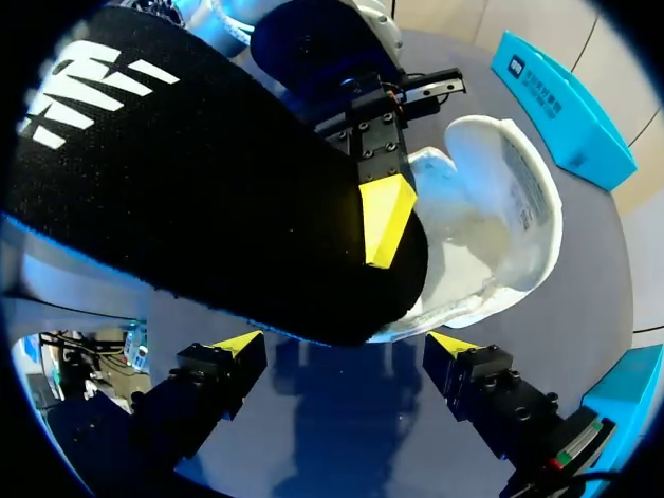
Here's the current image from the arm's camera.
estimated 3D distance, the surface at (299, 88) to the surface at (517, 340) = 30.5 centimetres.
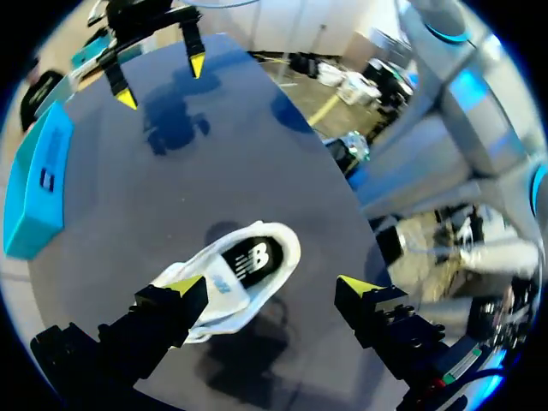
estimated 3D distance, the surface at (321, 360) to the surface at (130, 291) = 37.1 centimetres.
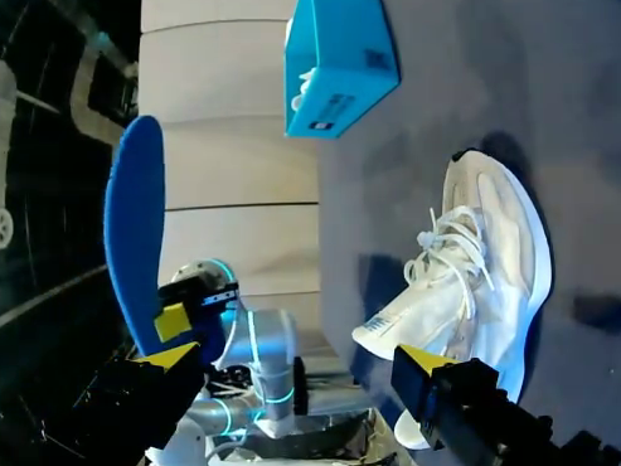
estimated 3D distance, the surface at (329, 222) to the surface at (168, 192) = 122.4 centimetres.
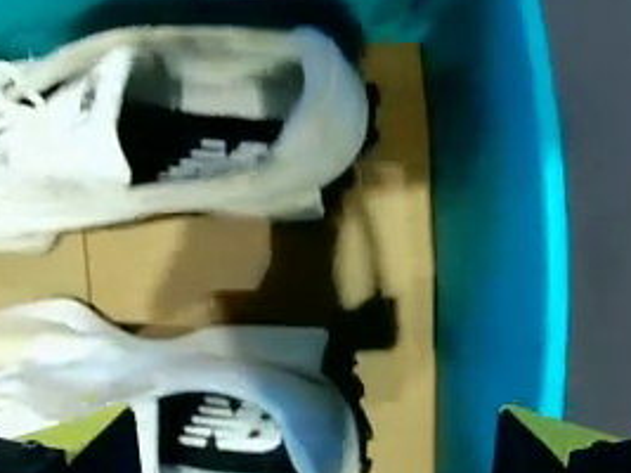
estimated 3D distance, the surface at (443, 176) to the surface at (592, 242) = 12.4 centimetres.
